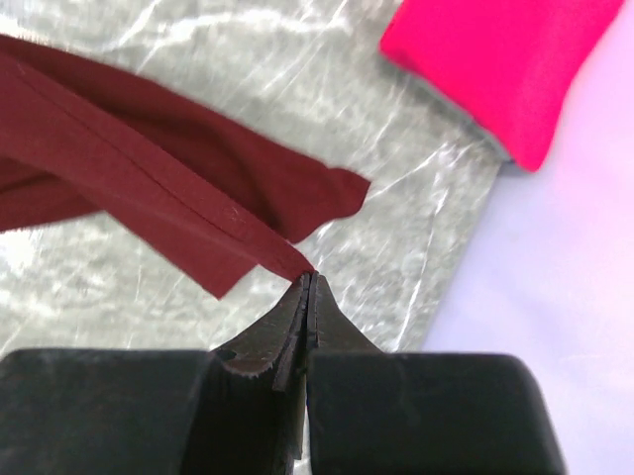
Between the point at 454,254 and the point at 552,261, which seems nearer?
the point at 552,261

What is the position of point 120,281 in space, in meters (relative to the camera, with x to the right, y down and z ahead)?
(-0.180, 0.041, 0.341)

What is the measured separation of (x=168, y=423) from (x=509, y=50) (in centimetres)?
44.6

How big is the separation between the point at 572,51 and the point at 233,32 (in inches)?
14.20

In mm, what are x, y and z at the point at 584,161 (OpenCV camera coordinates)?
(276, -78, 409)

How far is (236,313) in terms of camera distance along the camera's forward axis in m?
0.387

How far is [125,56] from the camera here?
0.306 meters

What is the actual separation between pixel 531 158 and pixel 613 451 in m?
0.287

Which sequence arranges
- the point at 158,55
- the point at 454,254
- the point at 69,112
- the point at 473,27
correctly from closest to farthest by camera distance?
the point at 69,112, the point at 158,55, the point at 473,27, the point at 454,254

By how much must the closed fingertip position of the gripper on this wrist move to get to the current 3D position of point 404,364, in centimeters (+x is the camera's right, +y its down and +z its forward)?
(1.2, -0.7, -11.6)

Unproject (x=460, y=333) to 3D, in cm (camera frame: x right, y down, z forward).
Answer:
(16.1, 11.7, 46.3)

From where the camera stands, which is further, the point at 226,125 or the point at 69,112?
the point at 226,125

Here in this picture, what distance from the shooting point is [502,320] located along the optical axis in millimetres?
425

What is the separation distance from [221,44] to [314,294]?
0.953 feet

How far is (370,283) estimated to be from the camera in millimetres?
437

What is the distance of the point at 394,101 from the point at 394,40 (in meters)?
0.074

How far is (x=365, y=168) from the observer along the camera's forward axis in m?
0.404

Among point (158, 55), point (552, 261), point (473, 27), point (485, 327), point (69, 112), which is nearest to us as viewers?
point (69, 112)

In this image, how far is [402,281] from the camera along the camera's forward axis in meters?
0.453

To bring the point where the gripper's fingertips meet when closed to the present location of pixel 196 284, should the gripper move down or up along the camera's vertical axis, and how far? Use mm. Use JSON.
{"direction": "down", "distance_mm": 28}

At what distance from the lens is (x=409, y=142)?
1.365ft

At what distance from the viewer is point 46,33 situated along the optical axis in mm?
285

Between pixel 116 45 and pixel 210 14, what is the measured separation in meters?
0.079

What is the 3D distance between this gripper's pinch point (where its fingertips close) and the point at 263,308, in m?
0.260

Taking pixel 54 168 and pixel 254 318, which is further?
pixel 254 318

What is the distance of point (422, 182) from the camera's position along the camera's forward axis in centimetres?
43.3

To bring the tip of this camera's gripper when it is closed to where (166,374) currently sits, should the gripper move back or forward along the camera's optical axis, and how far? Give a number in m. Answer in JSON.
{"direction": "back", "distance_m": 0.117}
